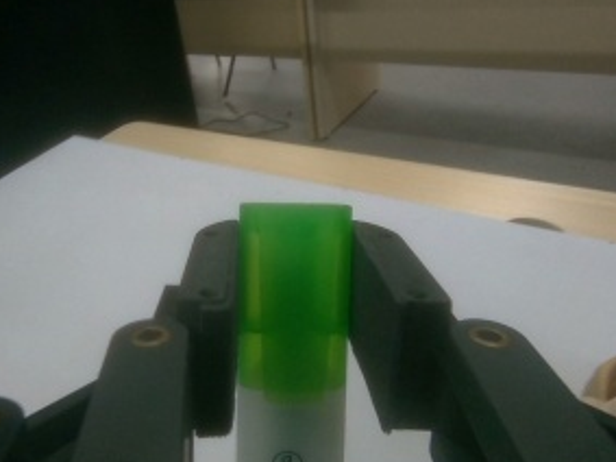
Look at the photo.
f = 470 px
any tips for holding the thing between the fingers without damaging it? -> Keep a light, even grip on both sides, since the plastic could crack or slip if squeezed too hard.
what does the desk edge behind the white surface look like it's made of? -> It looks like light wood or a wood-look laminate.
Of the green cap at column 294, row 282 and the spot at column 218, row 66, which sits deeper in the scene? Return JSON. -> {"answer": "spot at column 218, row 66"}
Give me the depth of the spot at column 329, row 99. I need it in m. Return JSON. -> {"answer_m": 1.83}
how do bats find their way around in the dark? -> Most bats use echolocation, making high-pitched calls and listening for the echoes.
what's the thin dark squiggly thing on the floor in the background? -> Looks like a cable
